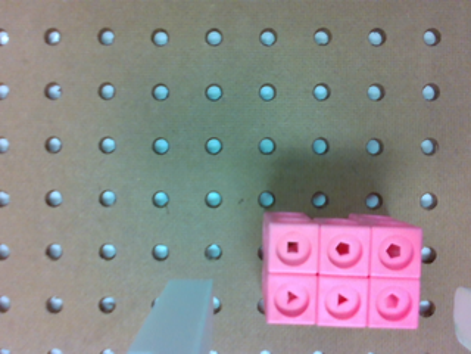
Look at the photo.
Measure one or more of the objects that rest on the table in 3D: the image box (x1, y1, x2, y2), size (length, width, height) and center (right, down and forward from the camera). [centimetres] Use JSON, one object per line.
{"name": "pink plastic block", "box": [263, 212, 319, 274], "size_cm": [2.1, 2.0, 4.1], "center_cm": [2.2, 2.6, 19.4]}

